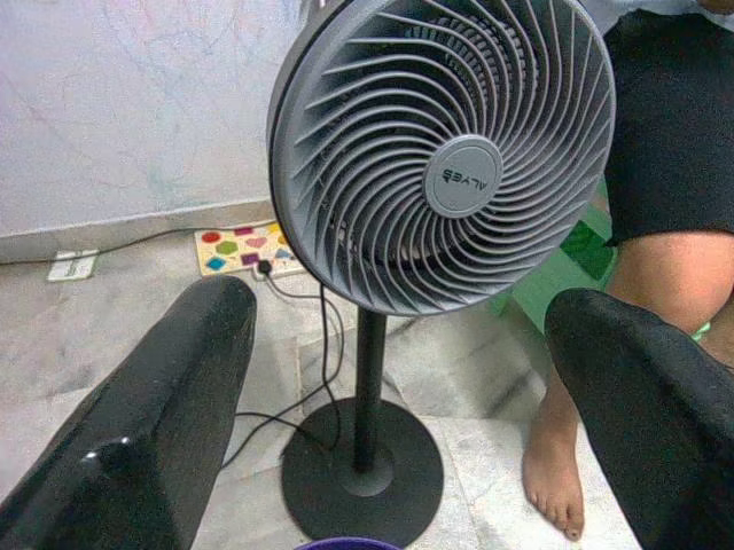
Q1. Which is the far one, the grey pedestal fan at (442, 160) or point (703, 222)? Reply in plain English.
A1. I'd go with point (703, 222).

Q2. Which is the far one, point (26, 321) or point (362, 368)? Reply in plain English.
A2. I'd go with point (26, 321).

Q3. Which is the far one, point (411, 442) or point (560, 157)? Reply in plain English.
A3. I'd go with point (411, 442).

